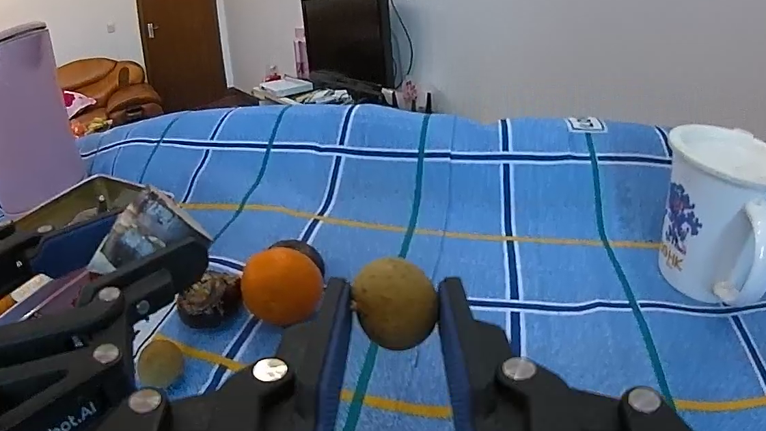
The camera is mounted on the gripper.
[request] Of the yellow-brown fruit seen at 393,292 or the white printed mug, which would a right-moving sweep hit last?
[reply] the white printed mug
[request] Suppose the wrist-camera picture is spun 180 degrees. Of the white printed mug or the yellow-brown fruit seen at 393,292, which ends up closer to the image's top?
[reply] the yellow-brown fruit
[request] If this photo were flipped horizontally, left to right, would the yellow-brown fruit seen at 393,292 be on the right or left side of the white printed mug?
[reply] right
[request] With focus locked on the yellow-brown fruit seen at 393,292, does the white printed mug sit in front of the focus or behind the focus?
[reply] behind the focus
